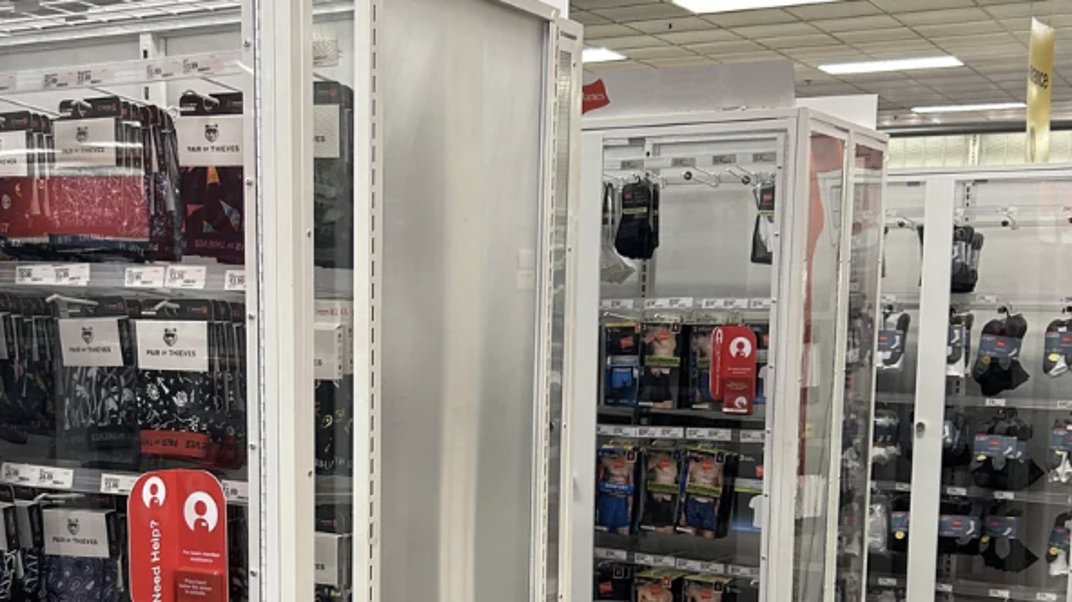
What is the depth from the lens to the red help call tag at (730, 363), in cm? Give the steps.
Edge pixels: (736, 324), (733, 413)
Real size across the line of sight ≈ 27.9 cm
Size in the image = √((736 − 733)² + (413 − 324)²) = 89 px
Focal length ≈ 1360 px
Distance = focal length × real size ÷ size in the image = 1360 × 27.9 ÷ 89 = 426.3 cm
